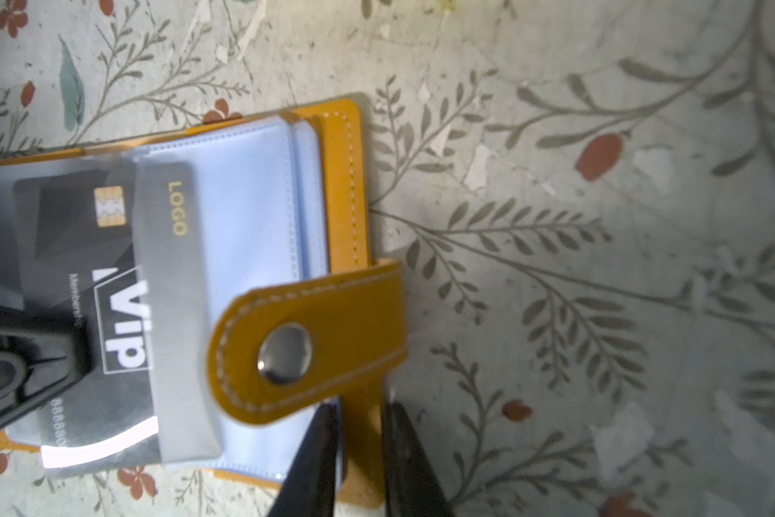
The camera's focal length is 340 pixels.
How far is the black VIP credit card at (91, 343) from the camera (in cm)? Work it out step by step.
Real size ≈ 9.1 cm
Endpoints: (71, 173), (106, 469)
Apparent size = sqrt((106 - 71)^2 + (469 - 173)^2) = 298 px
Depth = focal length * real size / apparent size = 340 * 9.1 / 298 = 10.4 cm
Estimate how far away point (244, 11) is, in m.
0.102
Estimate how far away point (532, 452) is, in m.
0.086
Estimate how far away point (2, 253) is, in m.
0.123
